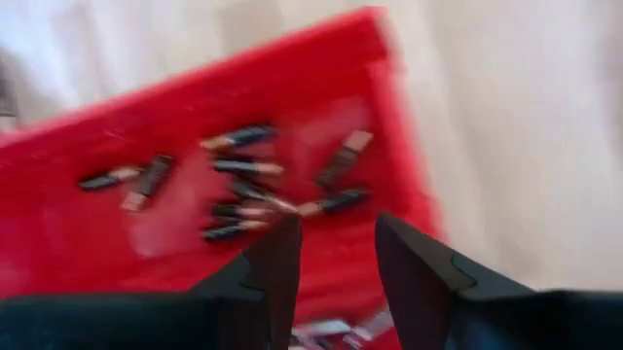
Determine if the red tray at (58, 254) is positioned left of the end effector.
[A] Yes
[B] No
A

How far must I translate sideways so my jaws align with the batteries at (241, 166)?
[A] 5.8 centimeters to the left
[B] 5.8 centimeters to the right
A

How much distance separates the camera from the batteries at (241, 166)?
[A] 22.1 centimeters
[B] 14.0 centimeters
A

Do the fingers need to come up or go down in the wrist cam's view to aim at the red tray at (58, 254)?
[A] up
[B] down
B

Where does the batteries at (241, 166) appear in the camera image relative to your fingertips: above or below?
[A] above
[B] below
A

